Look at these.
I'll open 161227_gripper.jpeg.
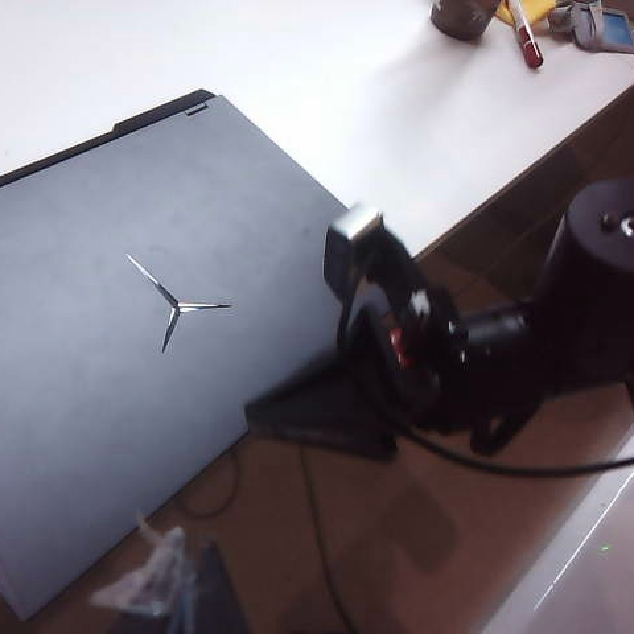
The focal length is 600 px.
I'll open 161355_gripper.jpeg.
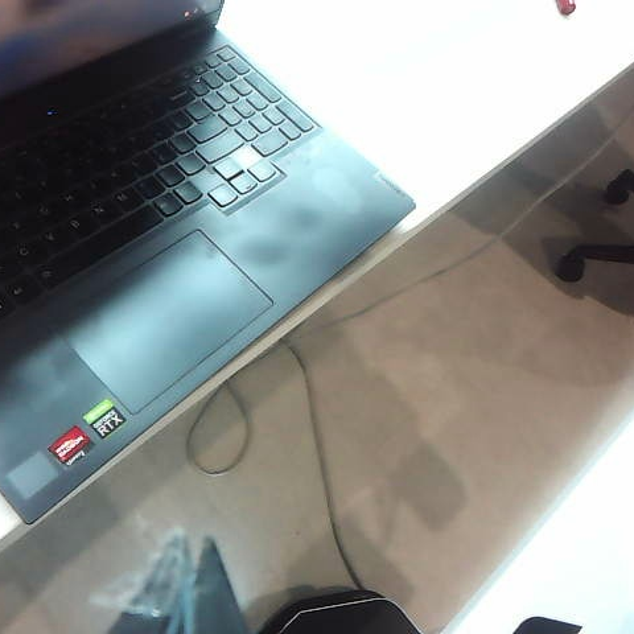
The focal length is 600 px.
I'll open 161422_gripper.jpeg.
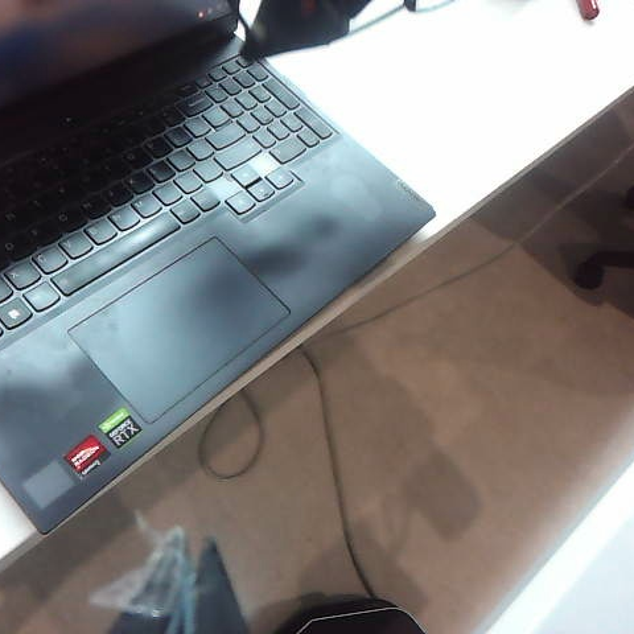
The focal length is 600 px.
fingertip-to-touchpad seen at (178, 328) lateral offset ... left: 3.7 centimeters
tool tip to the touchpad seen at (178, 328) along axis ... 25.6 centimeters
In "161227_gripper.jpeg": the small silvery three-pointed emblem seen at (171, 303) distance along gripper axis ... 29.9 centimeters
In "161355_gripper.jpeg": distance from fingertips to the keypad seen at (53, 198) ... 34.4 centimeters
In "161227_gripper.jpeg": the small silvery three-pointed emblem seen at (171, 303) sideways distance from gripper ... left: 4.6 centimeters
